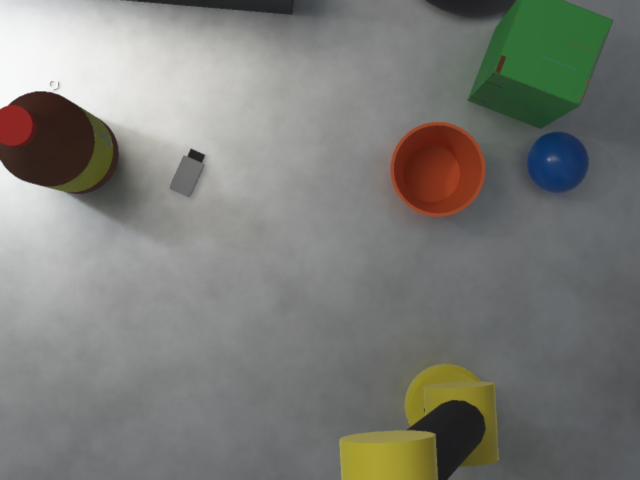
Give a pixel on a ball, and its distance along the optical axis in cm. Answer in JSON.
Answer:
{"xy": [557, 162], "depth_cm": 134.5}

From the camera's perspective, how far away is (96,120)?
131.1cm

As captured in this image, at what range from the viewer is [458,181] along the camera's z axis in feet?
4.584

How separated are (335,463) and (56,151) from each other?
0.417 meters

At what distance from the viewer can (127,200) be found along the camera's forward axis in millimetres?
1401

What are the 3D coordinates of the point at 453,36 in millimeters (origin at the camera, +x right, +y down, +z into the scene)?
(125, -190, 1403)

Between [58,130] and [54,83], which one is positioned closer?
[58,130]

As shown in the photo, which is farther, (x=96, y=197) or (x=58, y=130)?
(x=96, y=197)

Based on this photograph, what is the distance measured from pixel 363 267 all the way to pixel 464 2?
10.35 inches

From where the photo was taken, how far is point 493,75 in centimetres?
120.2

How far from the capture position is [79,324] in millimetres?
1400

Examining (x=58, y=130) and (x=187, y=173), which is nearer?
(x=58, y=130)

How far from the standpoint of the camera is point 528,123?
1395 millimetres

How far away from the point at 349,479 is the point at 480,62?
1.972 feet

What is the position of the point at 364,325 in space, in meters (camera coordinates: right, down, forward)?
(0.041, 0.080, 1.400)

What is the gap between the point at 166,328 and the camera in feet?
4.593

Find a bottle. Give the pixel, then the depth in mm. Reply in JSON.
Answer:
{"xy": [56, 143], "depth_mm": 1176}

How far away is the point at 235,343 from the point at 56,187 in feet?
0.786

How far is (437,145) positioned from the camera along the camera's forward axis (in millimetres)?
1395
